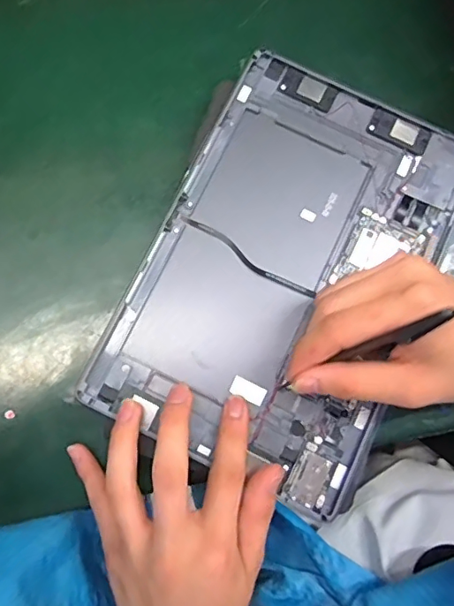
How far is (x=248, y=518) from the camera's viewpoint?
29.3cm

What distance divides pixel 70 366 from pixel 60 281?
0.06 m

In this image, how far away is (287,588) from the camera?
43.2 cm

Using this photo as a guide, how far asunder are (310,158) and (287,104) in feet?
0.13

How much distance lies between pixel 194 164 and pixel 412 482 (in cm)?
34.4

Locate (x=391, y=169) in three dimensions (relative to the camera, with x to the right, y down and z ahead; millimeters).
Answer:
(111, -90, 348)

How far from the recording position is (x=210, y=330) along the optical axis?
32.5 cm

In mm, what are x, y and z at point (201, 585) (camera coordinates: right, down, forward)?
(-13, 141, 262)

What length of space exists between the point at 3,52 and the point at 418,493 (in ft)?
1.60

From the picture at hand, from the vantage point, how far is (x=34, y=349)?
0.34 meters

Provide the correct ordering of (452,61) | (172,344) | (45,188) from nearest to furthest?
(172,344) → (45,188) → (452,61)

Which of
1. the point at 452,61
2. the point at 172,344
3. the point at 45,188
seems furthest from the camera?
the point at 452,61

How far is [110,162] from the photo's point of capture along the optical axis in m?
0.36

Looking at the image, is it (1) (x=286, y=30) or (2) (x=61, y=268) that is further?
(1) (x=286, y=30)

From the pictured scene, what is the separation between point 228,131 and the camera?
34.5 centimetres

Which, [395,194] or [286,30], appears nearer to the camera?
[395,194]

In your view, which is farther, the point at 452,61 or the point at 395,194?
the point at 452,61

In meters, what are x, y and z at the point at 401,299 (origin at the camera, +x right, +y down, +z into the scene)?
(0.083, -0.002, 0.248)

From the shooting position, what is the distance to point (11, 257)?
1.135 feet

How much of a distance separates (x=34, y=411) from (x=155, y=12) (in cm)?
29.9

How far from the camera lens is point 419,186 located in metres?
0.34

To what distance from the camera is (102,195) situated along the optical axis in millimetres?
358

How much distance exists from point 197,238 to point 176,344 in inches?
2.72
